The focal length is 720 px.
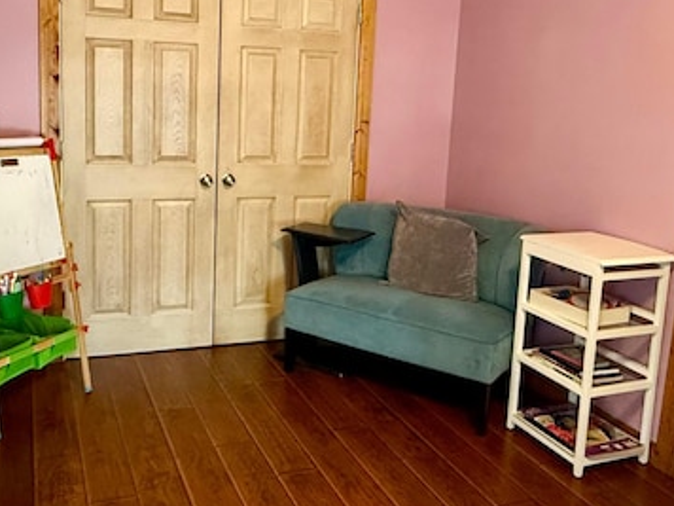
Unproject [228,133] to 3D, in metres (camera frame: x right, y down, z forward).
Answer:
(-0.55, -0.61, 3.55)

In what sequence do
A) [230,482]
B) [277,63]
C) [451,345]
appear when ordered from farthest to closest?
1. [277,63]
2. [451,345]
3. [230,482]

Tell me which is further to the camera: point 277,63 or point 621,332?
point 277,63

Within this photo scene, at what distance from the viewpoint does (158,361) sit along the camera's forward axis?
3550mm

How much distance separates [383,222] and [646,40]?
1450mm

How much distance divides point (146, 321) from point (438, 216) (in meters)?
1.54

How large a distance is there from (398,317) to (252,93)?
1350mm

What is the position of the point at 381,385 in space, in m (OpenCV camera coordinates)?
(0.20, 0.61, 3.43)

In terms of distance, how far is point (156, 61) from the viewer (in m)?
3.33

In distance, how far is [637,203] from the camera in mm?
2897

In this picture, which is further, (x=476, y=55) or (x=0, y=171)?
(x=476, y=55)

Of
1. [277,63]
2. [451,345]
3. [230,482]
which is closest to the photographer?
[230,482]

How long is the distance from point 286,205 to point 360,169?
17.9 inches

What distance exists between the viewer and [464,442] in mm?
2956

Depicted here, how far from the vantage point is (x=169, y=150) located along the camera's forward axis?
3462 millimetres

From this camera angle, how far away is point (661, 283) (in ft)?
8.95

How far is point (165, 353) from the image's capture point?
3.65 metres

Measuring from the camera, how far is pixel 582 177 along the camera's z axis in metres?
3.14

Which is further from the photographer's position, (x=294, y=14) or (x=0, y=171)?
(x=294, y=14)

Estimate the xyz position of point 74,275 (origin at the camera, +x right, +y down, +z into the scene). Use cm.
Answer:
(-115, 10, 310)

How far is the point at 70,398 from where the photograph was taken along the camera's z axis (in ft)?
10.1

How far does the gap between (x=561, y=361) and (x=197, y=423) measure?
147 centimetres

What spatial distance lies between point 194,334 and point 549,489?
1888 mm
